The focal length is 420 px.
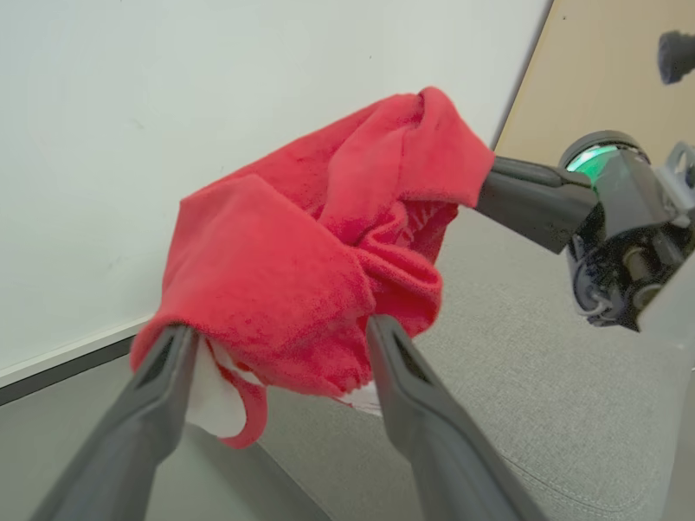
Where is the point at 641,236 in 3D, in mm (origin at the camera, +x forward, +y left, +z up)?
(178, -109, 8)

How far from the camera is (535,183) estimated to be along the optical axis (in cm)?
20.8

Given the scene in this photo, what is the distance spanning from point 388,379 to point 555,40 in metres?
1.595

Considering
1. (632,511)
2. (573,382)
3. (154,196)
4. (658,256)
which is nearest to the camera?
(658,256)

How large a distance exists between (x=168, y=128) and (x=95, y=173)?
0.136 m

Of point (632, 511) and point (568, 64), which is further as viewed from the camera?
point (568, 64)

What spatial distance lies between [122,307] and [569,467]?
0.698 meters

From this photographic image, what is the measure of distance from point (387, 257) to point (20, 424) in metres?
0.779

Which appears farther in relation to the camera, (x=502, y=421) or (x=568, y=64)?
(x=568, y=64)

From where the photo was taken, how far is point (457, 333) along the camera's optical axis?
49.3 centimetres

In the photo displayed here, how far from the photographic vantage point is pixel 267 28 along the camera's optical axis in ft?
2.349

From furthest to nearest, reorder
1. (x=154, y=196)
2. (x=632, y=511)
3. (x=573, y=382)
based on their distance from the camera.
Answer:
(x=154, y=196) > (x=573, y=382) > (x=632, y=511)

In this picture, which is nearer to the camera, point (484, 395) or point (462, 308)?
point (484, 395)

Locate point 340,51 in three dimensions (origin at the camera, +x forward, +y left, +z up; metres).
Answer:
(0.874, 0.017, 0.413)

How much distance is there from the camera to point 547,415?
1.396 ft

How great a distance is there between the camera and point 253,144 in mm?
803

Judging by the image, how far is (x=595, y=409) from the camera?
1.450 feet

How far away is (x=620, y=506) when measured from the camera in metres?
0.382

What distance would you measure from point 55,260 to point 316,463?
489mm

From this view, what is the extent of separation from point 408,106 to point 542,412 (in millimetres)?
368

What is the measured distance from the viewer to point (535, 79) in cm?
147.0

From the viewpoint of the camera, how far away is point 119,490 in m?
0.058

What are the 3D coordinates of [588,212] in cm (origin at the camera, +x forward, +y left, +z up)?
(20.0, -10.1, 2.0)
